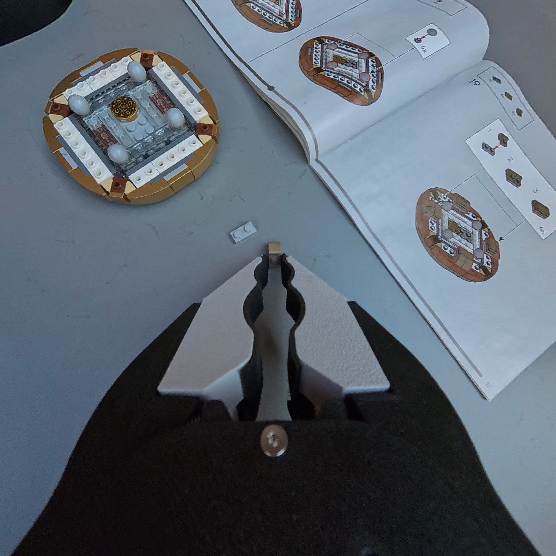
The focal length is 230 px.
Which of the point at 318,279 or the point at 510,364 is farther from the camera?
the point at 510,364

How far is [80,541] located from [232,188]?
16.2 cm

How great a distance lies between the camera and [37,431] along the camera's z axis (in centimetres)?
13.2

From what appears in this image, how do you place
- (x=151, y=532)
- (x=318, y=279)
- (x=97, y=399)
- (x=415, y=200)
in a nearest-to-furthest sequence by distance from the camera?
1. (x=151, y=532)
2. (x=318, y=279)
3. (x=97, y=399)
4. (x=415, y=200)

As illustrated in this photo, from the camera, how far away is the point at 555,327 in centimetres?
16.0

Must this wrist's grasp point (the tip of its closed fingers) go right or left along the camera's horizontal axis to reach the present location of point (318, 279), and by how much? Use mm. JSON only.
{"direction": "right", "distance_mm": 21}

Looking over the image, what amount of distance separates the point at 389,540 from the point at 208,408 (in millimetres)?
43

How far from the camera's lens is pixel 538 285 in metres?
0.16

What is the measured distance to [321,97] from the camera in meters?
0.16

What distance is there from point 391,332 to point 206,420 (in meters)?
0.13

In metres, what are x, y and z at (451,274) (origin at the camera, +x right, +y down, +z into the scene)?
(0.120, -0.003, 0.162)

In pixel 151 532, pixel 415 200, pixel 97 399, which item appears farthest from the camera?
pixel 415 200

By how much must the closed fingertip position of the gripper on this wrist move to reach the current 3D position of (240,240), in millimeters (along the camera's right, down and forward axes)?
(-23, -12, 1)

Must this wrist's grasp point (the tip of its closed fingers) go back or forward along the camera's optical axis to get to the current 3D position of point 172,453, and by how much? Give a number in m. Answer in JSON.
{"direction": "back", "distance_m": 0.105}

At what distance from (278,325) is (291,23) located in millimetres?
233

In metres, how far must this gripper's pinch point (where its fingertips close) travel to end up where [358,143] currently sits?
0.11

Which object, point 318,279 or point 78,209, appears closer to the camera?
point 318,279

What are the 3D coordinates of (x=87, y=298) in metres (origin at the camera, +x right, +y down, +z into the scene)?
(-0.118, 0.013, 0.145)

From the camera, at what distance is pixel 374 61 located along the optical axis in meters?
0.17

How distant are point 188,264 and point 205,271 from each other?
0.040ft

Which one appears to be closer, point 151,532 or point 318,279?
point 151,532

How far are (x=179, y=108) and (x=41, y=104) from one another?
0.10 meters

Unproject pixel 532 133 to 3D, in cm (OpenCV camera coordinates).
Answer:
(19.8, -11.3, 18.2)

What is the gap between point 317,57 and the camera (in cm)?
17.0

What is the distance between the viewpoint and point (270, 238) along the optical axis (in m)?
0.16

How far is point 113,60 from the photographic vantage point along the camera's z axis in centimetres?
15.1

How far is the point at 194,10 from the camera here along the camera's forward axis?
0.592 feet
